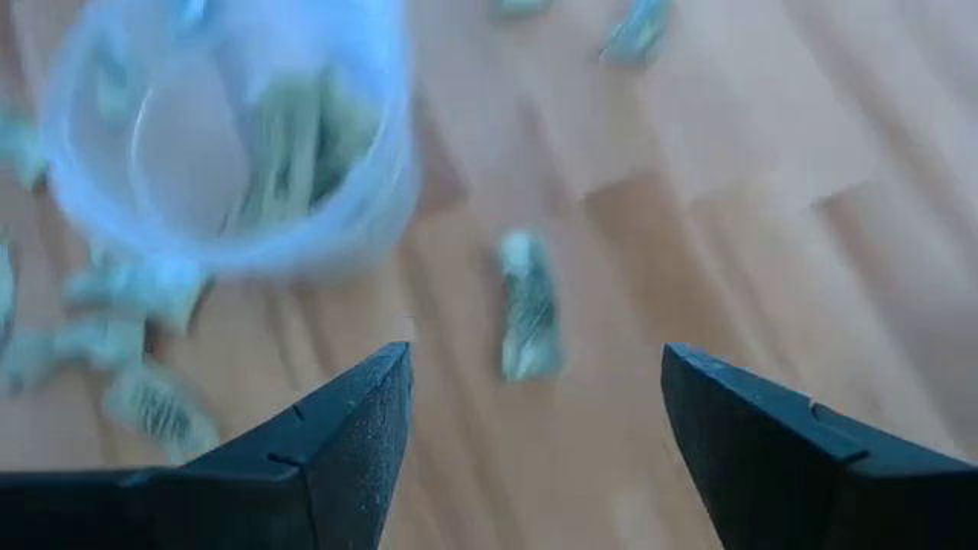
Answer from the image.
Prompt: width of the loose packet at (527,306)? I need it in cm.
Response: Width-wise, the loose packet at (527,306) comes in at 2.0cm.

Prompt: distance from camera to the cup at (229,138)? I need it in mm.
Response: The depth of the cup at (229,138) is 233mm.

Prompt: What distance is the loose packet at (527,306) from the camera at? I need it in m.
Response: The loose packet at (527,306) appears at a camera distance of 0.208m.

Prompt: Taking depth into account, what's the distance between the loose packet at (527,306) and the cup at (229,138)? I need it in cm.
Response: The cup at (229,138) lies at a distance from the loose packet at (527,306) of about 16.2cm.

